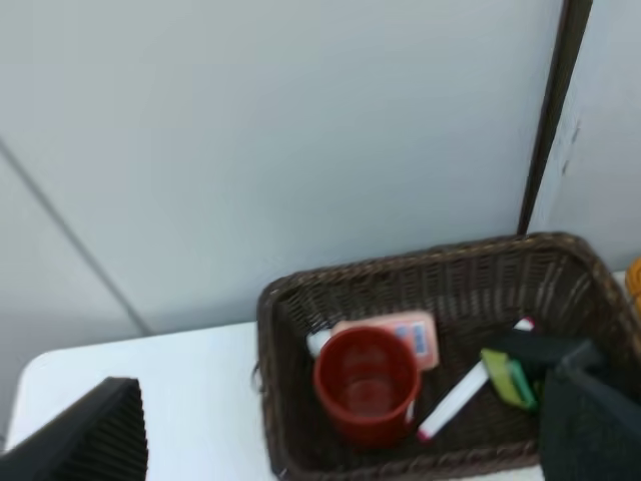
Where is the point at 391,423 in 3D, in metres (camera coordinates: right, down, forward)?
(0.055, 0.141, 0.464)

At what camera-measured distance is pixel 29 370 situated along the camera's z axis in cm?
63.9

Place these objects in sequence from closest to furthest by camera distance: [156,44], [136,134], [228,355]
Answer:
[156,44], [136,134], [228,355]

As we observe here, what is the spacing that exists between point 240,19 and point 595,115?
272 mm

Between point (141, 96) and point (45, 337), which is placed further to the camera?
point (45, 337)

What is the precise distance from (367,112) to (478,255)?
168 mm

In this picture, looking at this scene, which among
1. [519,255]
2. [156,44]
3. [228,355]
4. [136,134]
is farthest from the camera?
[228,355]

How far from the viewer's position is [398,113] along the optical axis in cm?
46.1

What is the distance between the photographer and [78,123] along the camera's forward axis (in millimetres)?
446

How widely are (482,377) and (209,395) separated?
10.15 inches

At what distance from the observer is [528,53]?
1.406 ft

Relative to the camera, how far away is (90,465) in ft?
0.299

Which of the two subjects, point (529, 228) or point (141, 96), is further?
point (529, 228)

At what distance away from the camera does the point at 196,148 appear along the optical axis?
0.474 m

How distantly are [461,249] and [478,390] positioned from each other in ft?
0.414

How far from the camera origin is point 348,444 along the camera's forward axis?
527 millimetres

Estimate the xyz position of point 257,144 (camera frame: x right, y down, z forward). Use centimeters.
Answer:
(-4.8, -7.3, 47.5)

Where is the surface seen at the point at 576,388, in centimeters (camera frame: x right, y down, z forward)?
(4.2, 2.5, 10.1)

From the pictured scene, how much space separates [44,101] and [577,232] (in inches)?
18.42

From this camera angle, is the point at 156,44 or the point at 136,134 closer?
the point at 156,44

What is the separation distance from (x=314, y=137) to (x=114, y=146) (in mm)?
153

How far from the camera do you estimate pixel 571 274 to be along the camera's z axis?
20.98 inches

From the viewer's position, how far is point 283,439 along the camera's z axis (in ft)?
1.517
